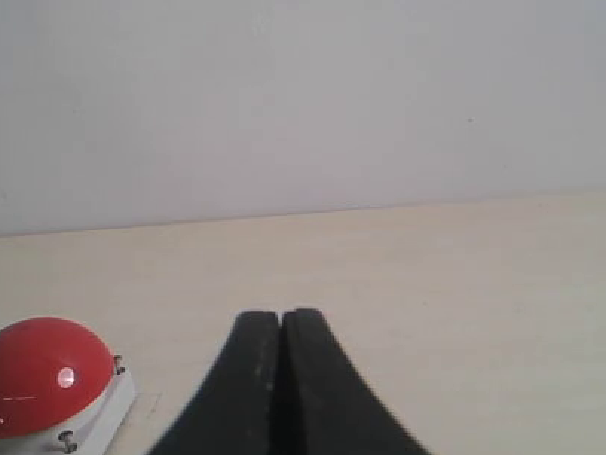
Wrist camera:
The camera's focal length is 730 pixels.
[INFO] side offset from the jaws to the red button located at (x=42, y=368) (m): left by 0.128
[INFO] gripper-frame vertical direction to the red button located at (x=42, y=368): down
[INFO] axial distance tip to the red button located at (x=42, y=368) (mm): 247
